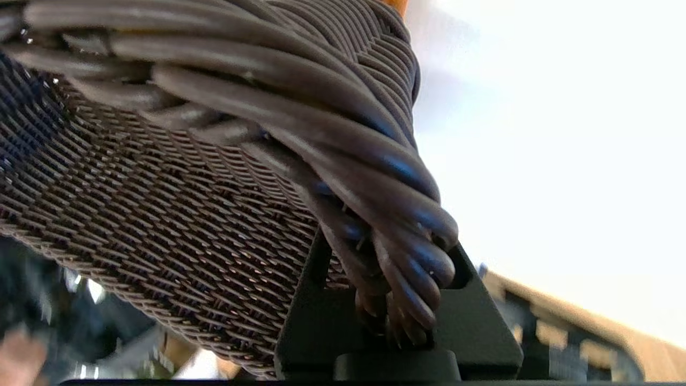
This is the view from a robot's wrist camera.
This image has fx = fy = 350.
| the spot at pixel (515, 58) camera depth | 31 cm |
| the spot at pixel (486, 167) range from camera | 37 cm |
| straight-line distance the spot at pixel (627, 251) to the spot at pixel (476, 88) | 23 cm |
